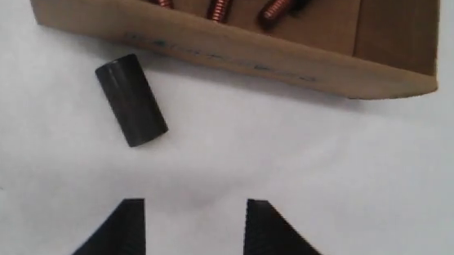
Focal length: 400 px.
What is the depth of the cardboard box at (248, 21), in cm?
15.5
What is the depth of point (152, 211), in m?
0.178
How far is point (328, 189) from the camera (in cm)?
20.5
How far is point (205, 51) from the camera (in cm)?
15.5
